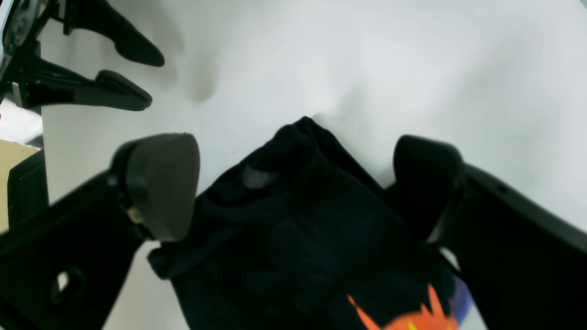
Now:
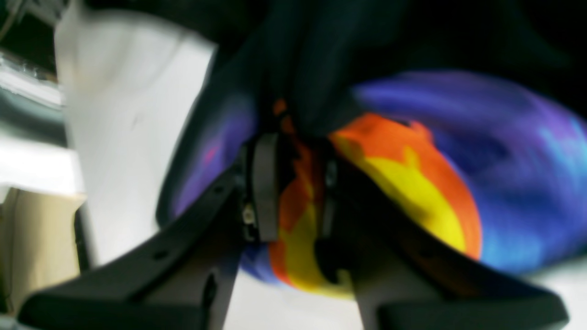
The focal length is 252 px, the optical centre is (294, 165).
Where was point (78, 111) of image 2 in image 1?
[55, 170]
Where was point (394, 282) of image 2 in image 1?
on the gripper
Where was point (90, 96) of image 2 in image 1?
[70, 162]
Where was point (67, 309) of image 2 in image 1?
on the gripper
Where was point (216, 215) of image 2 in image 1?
on the gripper
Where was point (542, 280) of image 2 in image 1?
out of view
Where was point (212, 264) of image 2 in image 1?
on the gripper
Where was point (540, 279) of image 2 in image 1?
out of view
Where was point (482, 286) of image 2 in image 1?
on the gripper
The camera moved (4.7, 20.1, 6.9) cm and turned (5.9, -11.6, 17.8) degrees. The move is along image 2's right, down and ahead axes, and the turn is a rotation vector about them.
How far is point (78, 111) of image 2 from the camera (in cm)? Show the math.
Same point in image 1: (55, 170)
Lens distortion: small
Without the rotation = (55, 170) rotated by (-5.9, 11.6, -17.8) degrees = (148, 250)
Parallax in y = 250 - 111 = 139 px
Pixels from centre = 250 - 165 = 85 px
Depth = (focal length × move down - pixels from centre × move ahead) / parallax = (252 × 20.1 - 85 × 6.9) / 139 = (5065.2 - 586.5) / 139 = 4478.7 / 139 = 32.2 cm
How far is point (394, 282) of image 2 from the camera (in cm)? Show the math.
Same point in image 1: it moves with the camera, so can't triangulate
Depth by eye ≈ 6.1 cm
